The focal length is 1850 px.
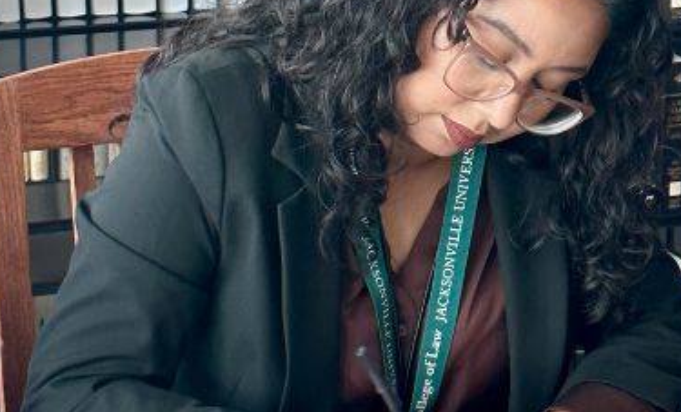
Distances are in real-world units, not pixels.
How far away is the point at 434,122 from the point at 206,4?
45.3 inches

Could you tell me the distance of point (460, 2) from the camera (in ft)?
4.95

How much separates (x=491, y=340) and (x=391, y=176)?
17 centimetres

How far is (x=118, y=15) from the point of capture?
8.74 feet

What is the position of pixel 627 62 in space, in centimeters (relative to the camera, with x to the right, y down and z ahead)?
(26, -13, 166)

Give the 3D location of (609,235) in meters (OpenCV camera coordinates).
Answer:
(0.25, 0.03, 1.69)

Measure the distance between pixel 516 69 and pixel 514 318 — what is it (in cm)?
26

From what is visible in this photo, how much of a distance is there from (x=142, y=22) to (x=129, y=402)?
127 cm

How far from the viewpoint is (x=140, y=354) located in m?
1.49

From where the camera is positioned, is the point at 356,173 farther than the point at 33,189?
No

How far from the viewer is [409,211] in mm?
1692

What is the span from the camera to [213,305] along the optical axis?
1.57 meters

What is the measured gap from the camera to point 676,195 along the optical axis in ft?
9.47

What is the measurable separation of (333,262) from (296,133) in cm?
12

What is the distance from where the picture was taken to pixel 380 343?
161 cm

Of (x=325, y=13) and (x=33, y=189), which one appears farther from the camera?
(x=33, y=189)

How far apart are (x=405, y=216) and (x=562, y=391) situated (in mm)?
217

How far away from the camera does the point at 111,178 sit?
1.55m

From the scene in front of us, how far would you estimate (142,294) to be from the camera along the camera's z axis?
1.49 metres

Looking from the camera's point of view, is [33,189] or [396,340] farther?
[33,189]

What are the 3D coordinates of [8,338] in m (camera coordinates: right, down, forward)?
(-0.28, 0.11, 1.60)
